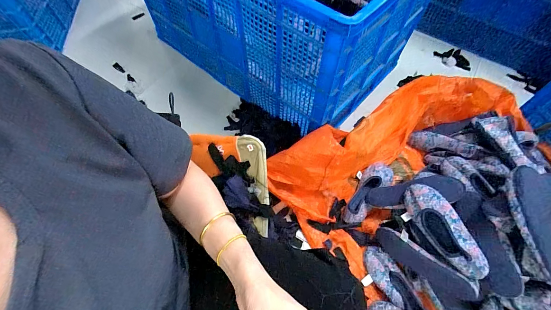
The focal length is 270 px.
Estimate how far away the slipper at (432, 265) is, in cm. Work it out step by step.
Opposite edges: (375, 235), (478, 299)
True size parallel to the image plane ≈ 33.6 cm
Apparent size = √((478 − 375)² + (299 − 235)²) = 121 px
Depth = focal length × true size ÷ apparent size = 270 × 33.6 ÷ 121 = 75.0 cm
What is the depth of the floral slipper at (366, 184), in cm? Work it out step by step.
Opposite edges: (388, 165), (344, 220)
True size parallel to the image plane ≈ 23.2 cm
Apparent size = √((388 − 344)² + (220 − 165)²) = 70 px
Depth = focal length × true size ÷ apparent size = 270 × 23.2 ÷ 70 = 89.5 cm
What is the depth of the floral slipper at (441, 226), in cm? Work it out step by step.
Opposite edges: (409, 186), (484, 277)
True size parallel to the image plane ≈ 31.6 cm
Apparent size = √((484 − 409)² + (277 − 186)²) = 118 px
Depth = focal length × true size ÷ apparent size = 270 × 31.6 ÷ 118 = 72.3 cm
